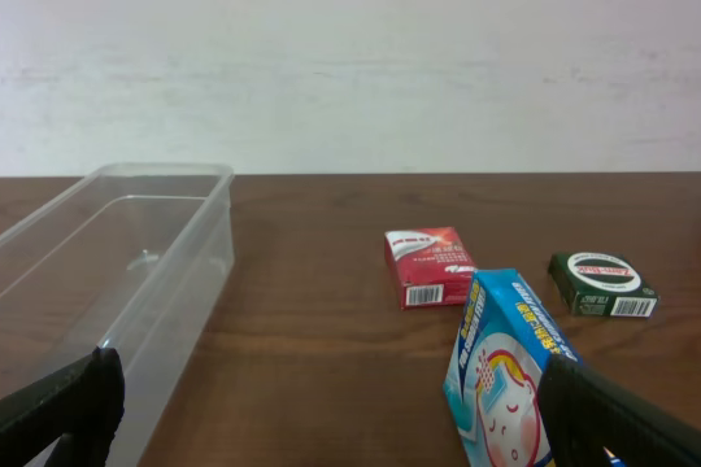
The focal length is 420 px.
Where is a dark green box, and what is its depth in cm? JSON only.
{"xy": [604, 284], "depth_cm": 34.3}
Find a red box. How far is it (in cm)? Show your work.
Pixel: (429, 267)
Edge pixels: (390, 270), (475, 264)
Span in pixels = √((475 − 390)² + (270 − 264)²) = 85 px
Real span ≈ 7.1 cm
Distance = focal length × real span ÷ span in pixels = 420 × 7.1 ÷ 85 = 35.1 cm
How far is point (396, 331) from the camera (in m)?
0.34
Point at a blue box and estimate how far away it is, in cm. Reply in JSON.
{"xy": [509, 376], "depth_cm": 20.0}
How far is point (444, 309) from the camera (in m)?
0.36
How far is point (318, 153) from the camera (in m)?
0.59
